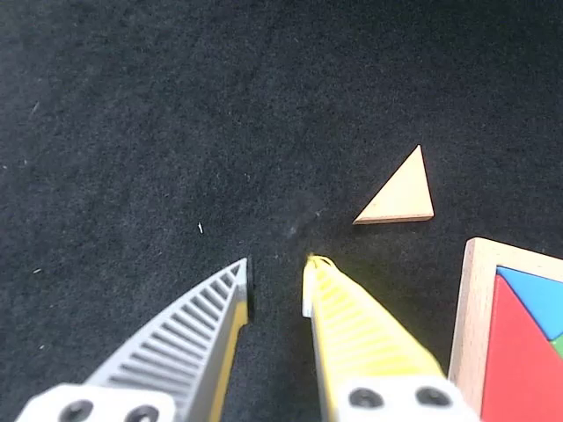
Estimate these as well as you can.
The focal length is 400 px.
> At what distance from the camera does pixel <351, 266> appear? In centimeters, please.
about 17.3 centimeters
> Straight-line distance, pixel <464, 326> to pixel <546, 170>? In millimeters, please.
about 88 millimeters
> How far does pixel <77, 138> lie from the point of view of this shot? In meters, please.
about 0.182 meters
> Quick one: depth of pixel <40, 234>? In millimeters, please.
about 168 millimeters
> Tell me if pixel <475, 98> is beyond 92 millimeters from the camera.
yes
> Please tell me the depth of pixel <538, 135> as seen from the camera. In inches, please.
about 7.7 inches
